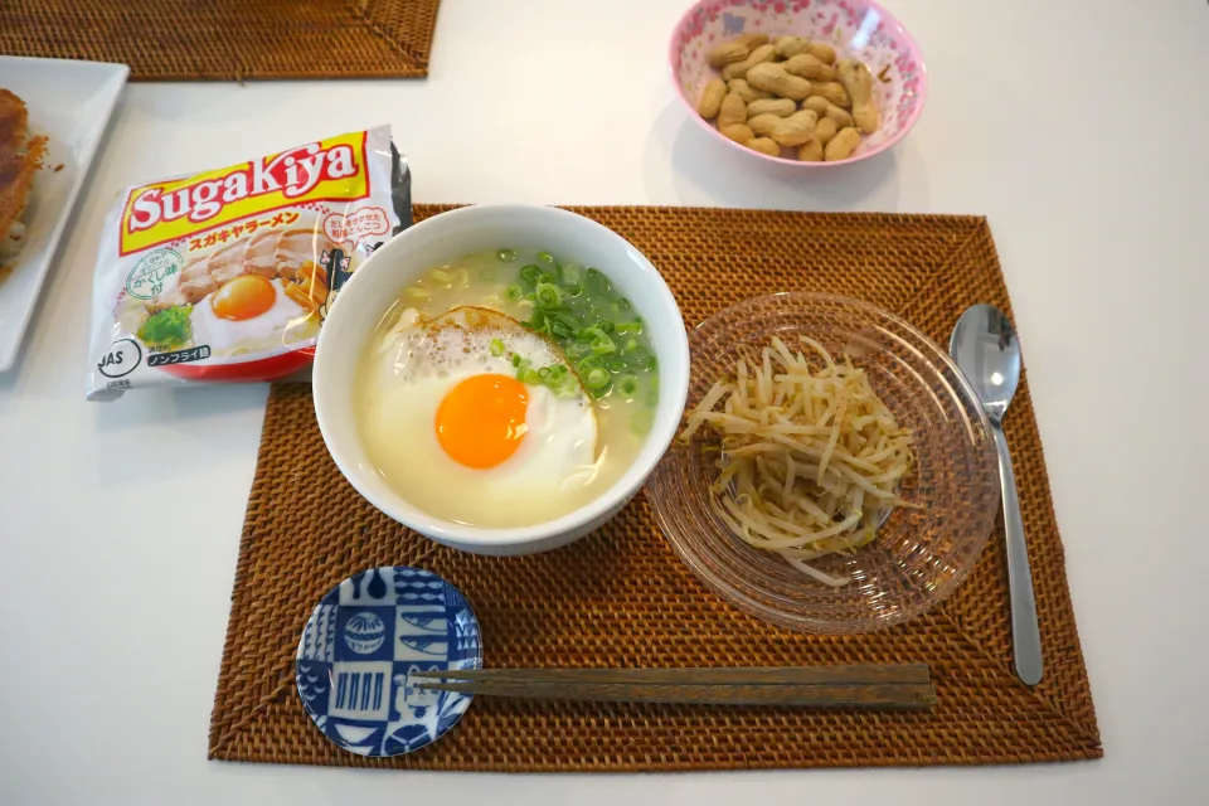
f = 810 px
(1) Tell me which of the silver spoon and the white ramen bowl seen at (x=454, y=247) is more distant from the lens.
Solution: The silver spoon.
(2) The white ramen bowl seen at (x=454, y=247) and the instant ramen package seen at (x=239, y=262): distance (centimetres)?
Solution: About 13.5 centimeters.
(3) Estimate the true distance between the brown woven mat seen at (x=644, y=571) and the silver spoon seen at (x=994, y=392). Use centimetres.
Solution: About 19.3 centimeters.
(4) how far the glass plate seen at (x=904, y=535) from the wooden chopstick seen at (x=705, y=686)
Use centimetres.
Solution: About 11.1 centimeters.
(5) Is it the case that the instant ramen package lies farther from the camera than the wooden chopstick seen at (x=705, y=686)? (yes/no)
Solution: Yes.
